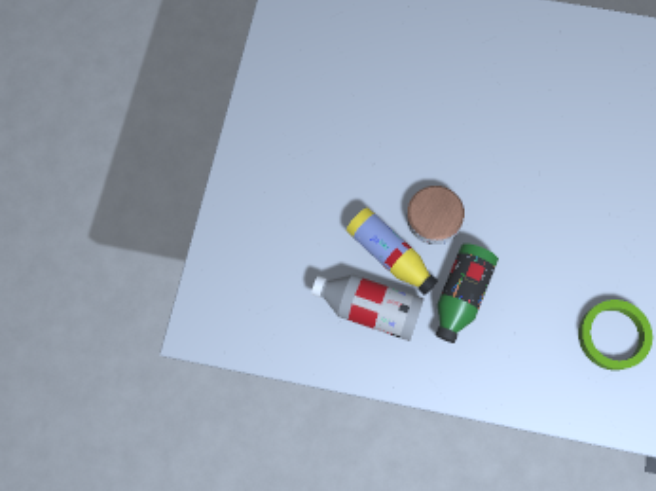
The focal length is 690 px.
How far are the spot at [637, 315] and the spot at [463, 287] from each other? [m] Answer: 0.26
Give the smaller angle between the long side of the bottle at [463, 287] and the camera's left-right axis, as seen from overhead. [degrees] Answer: 66
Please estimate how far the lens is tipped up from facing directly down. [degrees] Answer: 16
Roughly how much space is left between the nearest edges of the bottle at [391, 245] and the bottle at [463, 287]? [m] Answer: 0.01
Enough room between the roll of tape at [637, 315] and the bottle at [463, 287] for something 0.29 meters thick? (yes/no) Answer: No.
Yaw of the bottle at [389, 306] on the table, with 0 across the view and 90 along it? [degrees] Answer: 20
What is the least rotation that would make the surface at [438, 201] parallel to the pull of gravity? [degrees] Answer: 90
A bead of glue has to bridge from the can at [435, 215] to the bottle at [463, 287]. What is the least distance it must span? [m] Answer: 0.02
